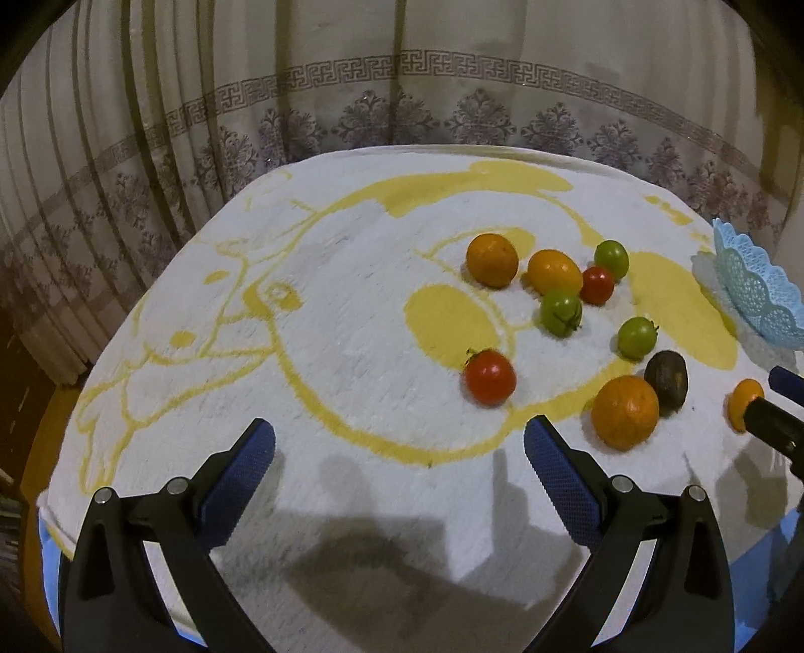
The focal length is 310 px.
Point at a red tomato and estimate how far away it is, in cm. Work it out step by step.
Pixel: (490, 377)
Edge pixels: (481, 405), (497, 351)
Span in the image = √((497 - 481)² + (405 - 351)²) = 56 px
True span ≈ 2.8 cm
Depth = focal length × true span / span in the image = 310 × 2.8 / 56 = 15.5 cm
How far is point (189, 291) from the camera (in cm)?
22.3
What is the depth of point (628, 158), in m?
0.453
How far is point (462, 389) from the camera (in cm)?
16.0
